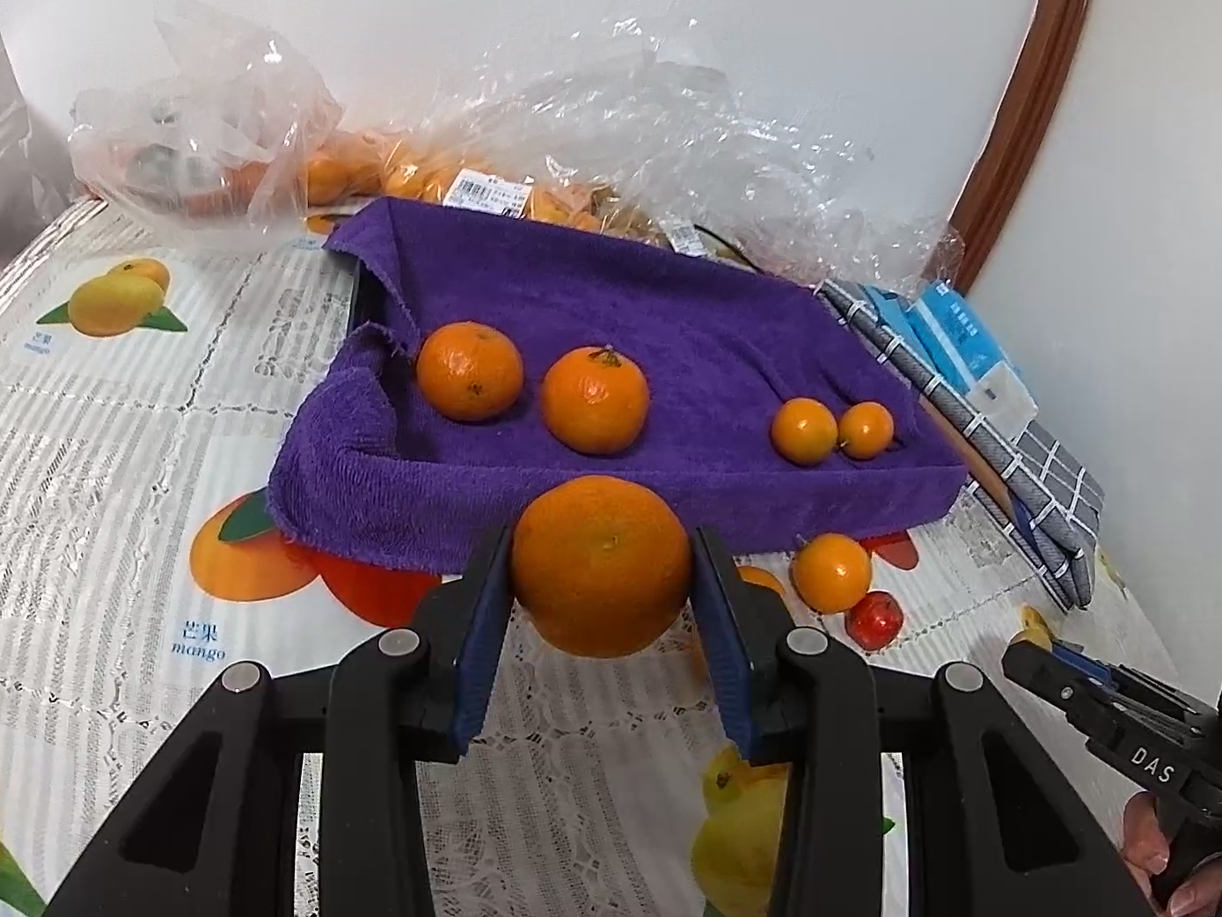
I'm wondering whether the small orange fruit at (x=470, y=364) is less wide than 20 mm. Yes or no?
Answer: no
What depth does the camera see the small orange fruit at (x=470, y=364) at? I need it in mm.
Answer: The small orange fruit at (x=470, y=364) sits about 195 mm away.
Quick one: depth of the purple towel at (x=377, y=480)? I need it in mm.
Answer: That's 133 mm.
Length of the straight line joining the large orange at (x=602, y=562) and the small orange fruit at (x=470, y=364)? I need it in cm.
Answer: Approximately 11.3 cm.
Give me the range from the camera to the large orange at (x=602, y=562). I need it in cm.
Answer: That's 10.3 cm.
